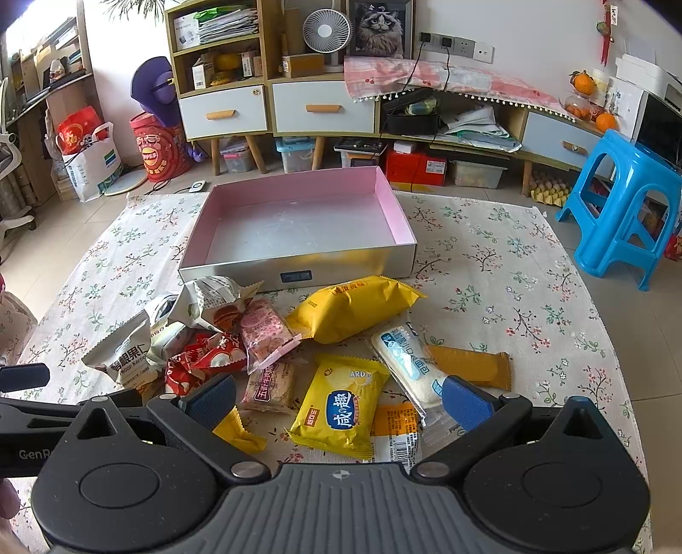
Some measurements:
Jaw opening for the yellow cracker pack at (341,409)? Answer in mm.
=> 52
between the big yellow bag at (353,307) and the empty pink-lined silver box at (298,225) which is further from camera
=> empty pink-lined silver box
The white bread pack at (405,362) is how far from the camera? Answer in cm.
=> 24.2
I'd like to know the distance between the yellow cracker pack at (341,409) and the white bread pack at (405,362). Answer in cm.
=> 6.3
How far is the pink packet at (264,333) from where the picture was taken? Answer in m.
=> 0.244
